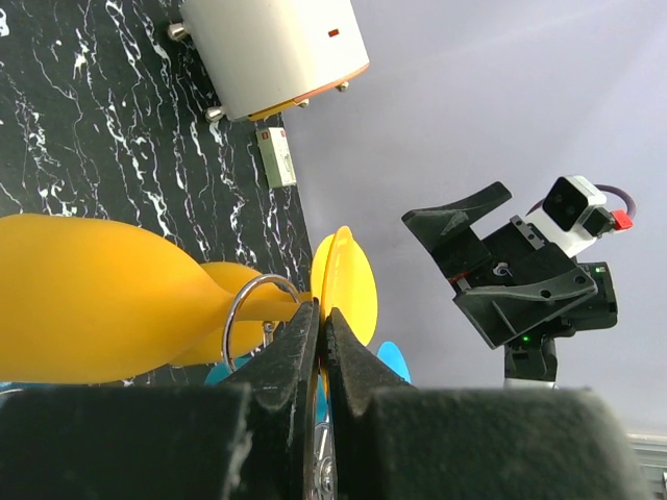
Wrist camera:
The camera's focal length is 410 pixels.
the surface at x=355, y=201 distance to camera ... 35.6 inches.
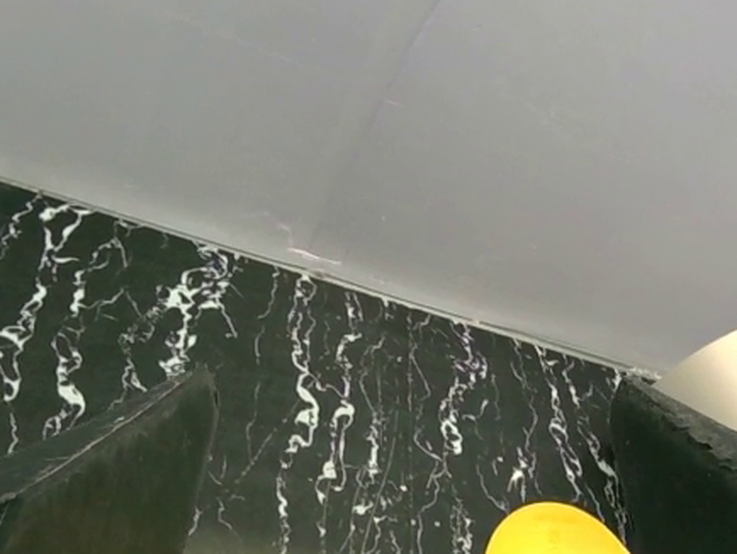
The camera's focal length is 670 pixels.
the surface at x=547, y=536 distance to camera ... 11.1 inches.
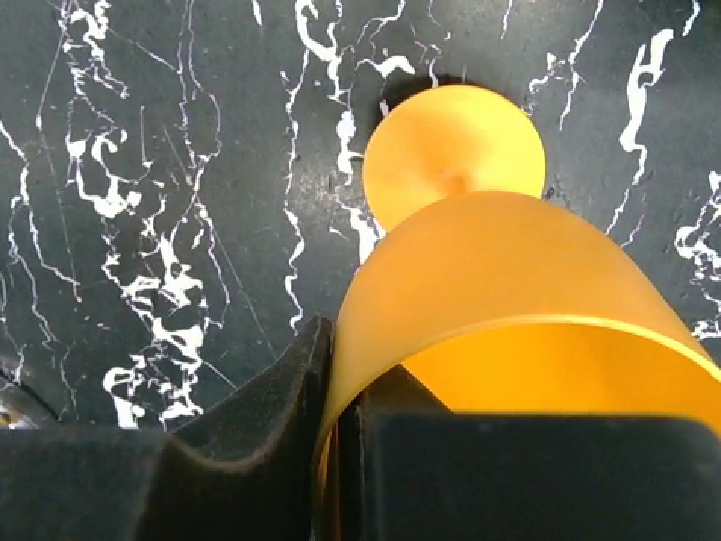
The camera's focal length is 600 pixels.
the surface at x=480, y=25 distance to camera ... 9.6 inches.
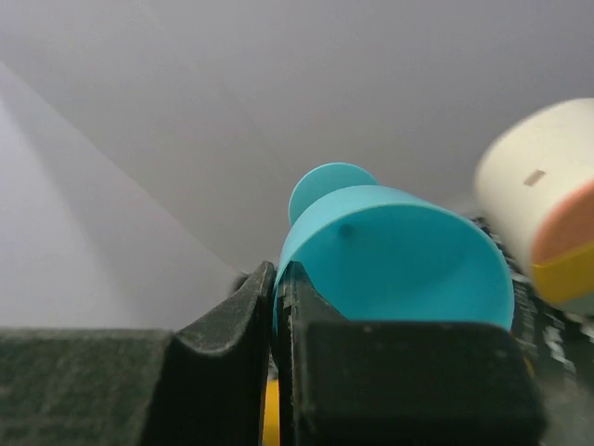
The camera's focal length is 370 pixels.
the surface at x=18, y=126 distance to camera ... 31.1 inches.
